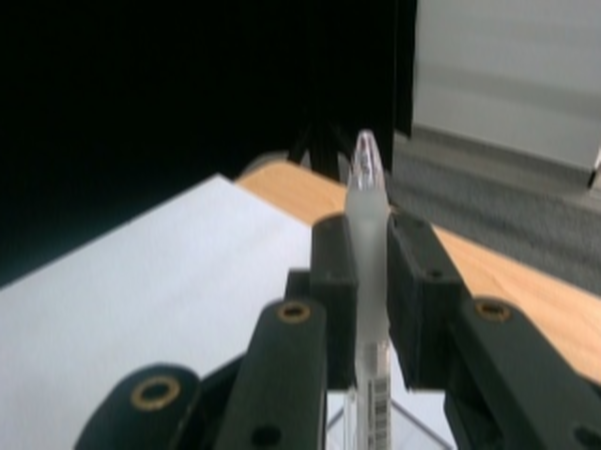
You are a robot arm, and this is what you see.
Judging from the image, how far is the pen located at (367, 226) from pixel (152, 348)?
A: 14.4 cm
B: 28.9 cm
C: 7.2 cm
B
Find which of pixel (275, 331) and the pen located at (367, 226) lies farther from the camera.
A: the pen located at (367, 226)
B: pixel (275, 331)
A
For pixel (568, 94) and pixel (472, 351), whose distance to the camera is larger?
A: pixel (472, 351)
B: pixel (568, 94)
B
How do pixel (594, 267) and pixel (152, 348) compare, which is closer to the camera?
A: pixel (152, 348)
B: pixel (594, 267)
A
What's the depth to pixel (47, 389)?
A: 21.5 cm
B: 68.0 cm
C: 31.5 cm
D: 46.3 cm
C
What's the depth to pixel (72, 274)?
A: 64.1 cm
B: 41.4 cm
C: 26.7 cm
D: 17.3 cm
B
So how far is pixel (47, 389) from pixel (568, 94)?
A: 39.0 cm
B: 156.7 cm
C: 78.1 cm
B
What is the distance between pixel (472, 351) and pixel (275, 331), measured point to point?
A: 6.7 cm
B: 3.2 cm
B
